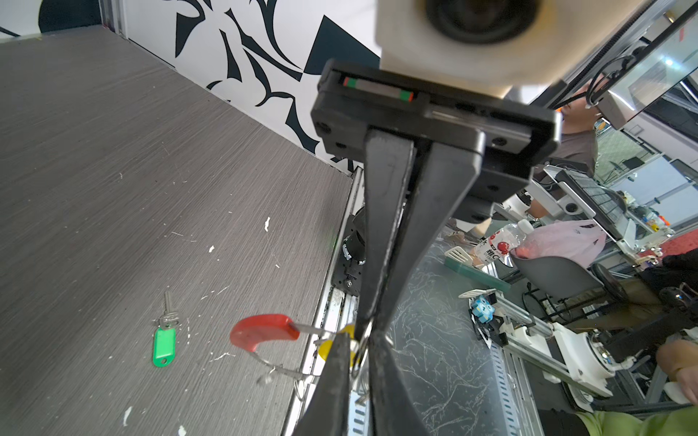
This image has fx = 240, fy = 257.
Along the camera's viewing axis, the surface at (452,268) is 72.0 cm out.
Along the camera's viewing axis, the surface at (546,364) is 66.7 cm out.
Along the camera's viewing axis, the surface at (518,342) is 65.9 cm out.
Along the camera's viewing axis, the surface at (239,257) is 43.6 cm out.
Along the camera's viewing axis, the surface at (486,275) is 70.1 cm out.
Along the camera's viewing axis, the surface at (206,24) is 61.5 cm out.
